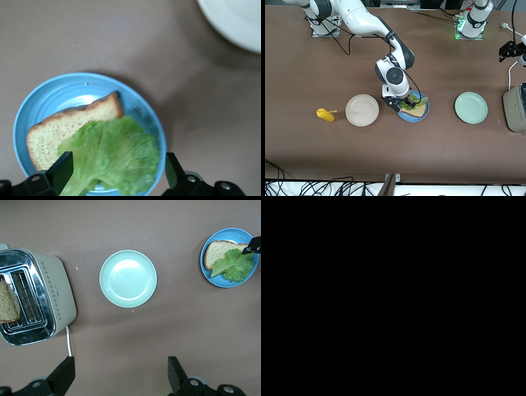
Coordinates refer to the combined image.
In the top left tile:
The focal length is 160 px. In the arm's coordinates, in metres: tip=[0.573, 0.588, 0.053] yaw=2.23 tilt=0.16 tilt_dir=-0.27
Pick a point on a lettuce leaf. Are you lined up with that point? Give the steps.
Lettuce leaf: pixel (110, 159)
Going straight down, the gripper lands at: (123, 147)
Gap right in the image ≈ -0.014 m
Gap up in the image ≈ -0.010 m
Image right, in the arm's axes = (cos(yaw), sin(yaw)) = (cos(2.23), sin(2.23)) = (-0.612, 0.790)
Image up, in the arm's axes = (-sin(yaw), cos(yaw)) = (-0.790, -0.612)
Move = gap right × image right + gap up × image up = -0.014 × (-0.612, 0.790) + (-0.010) × (-0.790, -0.612) = (0.016, -0.005) m
New position = tip + move = (0.573, 0.588) + (0.016, -0.005) = (0.589, 0.583) m
Distance to move = √(0.016² + (-0.005)²) = 0.017 m
Lined up (within 0.02 m)? 0.017 < 0.02, so yes
